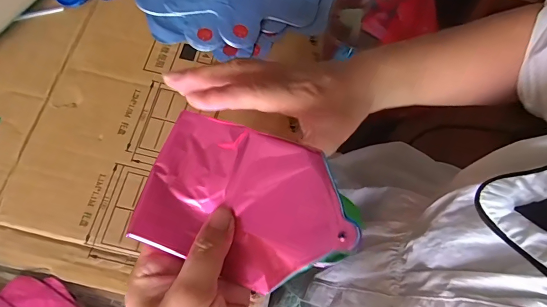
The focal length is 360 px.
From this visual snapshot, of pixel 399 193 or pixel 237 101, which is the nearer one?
pixel 237 101

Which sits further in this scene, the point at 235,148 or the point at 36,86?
the point at 36,86

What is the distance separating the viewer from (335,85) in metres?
0.264

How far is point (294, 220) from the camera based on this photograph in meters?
0.200

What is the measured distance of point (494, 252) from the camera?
22.0 centimetres

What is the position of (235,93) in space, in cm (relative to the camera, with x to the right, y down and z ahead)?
(-2.5, -3.9, 23.0)

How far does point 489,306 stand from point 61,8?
0.455 metres

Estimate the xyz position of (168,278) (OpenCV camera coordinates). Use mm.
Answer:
(-60, 72, 209)

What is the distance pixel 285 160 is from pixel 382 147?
0.343m

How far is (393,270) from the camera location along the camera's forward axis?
12.63 inches

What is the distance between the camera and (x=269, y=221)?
8.26 inches

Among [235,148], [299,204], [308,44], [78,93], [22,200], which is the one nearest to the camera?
[299,204]

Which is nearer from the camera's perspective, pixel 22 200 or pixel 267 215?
pixel 267 215

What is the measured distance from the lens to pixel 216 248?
205 millimetres

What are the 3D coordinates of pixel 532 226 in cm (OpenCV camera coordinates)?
(14.5, 4.1, 20.2)

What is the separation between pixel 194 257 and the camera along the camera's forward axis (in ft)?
0.656

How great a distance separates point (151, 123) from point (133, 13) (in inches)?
5.07

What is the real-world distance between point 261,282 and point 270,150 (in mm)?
77

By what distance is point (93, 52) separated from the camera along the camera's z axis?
36.8 cm

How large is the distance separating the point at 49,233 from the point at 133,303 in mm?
158

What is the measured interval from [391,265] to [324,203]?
0.557 ft

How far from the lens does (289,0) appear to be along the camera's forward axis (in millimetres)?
395

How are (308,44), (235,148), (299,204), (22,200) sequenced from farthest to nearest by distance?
(308,44), (22,200), (235,148), (299,204)
